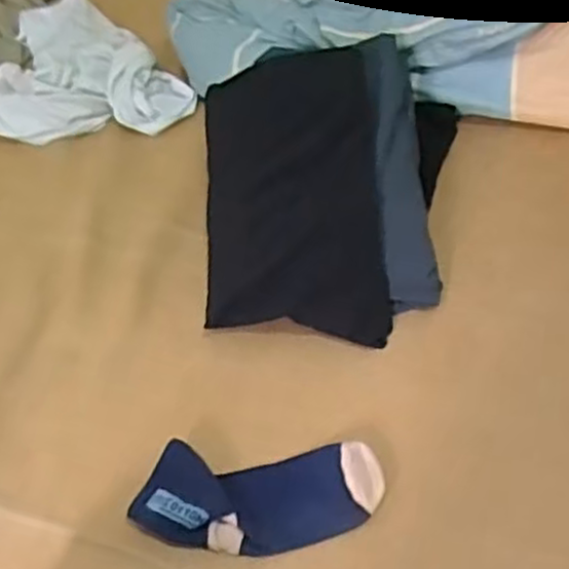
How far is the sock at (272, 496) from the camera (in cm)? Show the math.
Edge pixels: (134, 496), (382, 499)
Actual size ≈ 21.0 cm
Size in the image = √((382 - 134)² + (499 - 496)²) = 248 px
Focal length ≈ 770 px
Distance = focal length · actual size / size in the image = 770 · 21.0 / 248 = 65.2 cm
